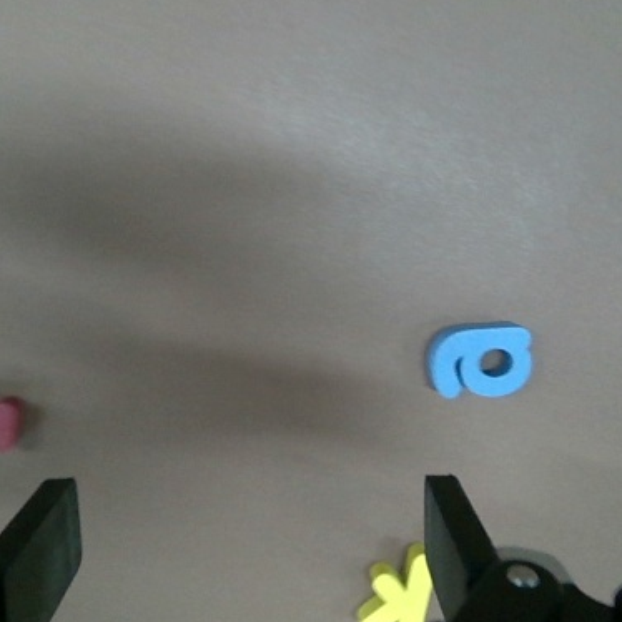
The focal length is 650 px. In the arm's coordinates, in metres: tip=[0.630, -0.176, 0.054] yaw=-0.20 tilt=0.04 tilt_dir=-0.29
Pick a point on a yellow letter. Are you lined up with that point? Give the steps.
Yellow letter: pixel (394, 599)
Where the gripper would land: (255, 411)
Gap right in the picture ≈ 0.047 m
Gap up in the picture ≈ -0.067 m
Picture right, in the arm's axes = (cos(yaw), sin(yaw)) = (cos(-0.20), sin(-0.20)) = (0.980, -0.199)
Picture up, in the arm's axes = (-sin(yaw), cos(yaw)) = (0.199, 0.980)
Move = gap right × picture right + gap up × picture up = 0.047 × (0.980, -0.199) + (-0.067) × (0.199, 0.980) = (0.033, -0.075) m
Goal = tip + move = (0.630, -0.176) + (0.033, -0.075) = (0.663, -0.251) m
Length of the move = √(0.033² + (-0.075)²) = 0.082 m
Lined up (within 0.02 m)? 0.082 ≥ 0.02, so no
